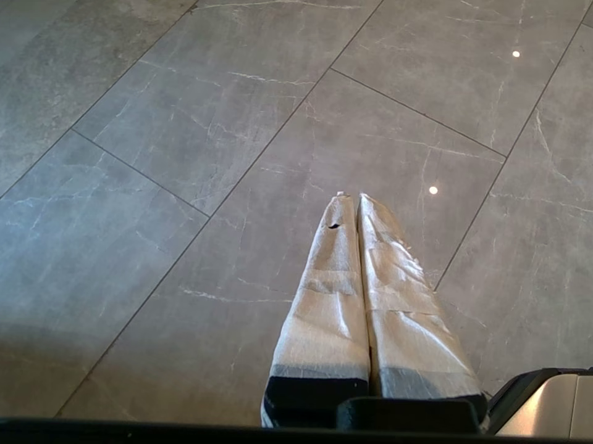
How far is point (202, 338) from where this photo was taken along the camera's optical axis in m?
0.668

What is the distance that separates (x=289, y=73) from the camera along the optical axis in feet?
2.841

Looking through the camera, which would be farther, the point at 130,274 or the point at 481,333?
the point at 130,274

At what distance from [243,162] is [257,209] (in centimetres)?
10.5

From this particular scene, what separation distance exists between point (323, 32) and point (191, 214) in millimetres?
508

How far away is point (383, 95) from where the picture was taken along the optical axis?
831mm

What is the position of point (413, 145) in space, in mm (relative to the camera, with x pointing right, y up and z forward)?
(231, 150, 783)

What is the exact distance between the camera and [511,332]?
642 mm

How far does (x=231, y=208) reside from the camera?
29.68 inches

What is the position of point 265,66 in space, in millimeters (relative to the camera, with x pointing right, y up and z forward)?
(-67, 336, 877)

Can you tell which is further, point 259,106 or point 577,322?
point 259,106

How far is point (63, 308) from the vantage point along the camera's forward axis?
70.3 cm

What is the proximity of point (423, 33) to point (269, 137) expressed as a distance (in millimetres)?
430

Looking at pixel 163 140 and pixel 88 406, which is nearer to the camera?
pixel 88 406

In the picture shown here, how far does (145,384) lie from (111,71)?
2.157ft

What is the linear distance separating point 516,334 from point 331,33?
28.44 inches

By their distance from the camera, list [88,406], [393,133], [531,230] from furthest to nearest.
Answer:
1. [393,133]
2. [531,230]
3. [88,406]

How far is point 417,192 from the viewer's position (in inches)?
29.36

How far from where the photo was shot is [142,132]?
829mm

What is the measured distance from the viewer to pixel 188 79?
2.868 feet

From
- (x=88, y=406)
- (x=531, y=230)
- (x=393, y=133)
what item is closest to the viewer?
(x=88, y=406)

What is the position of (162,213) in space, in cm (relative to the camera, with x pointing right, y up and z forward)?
(-24.9, 1.6, 75.9)

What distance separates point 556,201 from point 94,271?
852mm
